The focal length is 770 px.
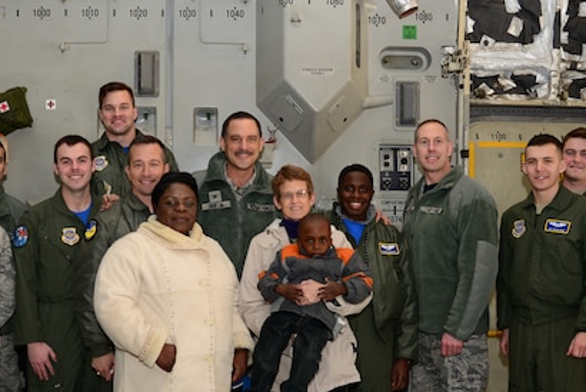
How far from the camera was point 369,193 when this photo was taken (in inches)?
153

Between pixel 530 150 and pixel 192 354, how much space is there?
1.98 m

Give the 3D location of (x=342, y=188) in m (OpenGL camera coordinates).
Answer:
(0.25, 0.04, -3.91)

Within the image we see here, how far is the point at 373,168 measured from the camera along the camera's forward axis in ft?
16.5

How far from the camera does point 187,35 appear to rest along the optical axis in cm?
498

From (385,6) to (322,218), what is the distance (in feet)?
7.04

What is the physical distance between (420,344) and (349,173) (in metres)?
1.05

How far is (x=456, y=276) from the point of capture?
406 centimetres

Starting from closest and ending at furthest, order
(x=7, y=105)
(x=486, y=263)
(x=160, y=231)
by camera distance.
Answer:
(x=160, y=231)
(x=486, y=263)
(x=7, y=105)

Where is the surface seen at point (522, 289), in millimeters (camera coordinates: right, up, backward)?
(1144, -471, -3883)

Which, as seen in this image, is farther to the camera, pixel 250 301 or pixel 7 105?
pixel 7 105

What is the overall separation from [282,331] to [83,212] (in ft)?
4.09

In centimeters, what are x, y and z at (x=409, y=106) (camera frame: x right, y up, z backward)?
(75, 57, -510)

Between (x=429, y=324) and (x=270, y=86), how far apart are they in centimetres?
177

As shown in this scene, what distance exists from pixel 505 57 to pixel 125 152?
3.05 meters

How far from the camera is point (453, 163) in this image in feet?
16.3

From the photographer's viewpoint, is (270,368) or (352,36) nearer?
(270,368)

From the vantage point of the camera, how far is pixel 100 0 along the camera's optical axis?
16.3ft

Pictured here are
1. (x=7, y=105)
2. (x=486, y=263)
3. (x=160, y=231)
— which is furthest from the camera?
(x=7, y=105)

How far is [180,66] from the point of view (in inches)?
195

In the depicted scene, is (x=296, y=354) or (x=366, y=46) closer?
(x=296, y=354)

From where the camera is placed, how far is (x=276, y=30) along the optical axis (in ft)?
15.8

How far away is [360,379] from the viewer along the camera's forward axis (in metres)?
3.78
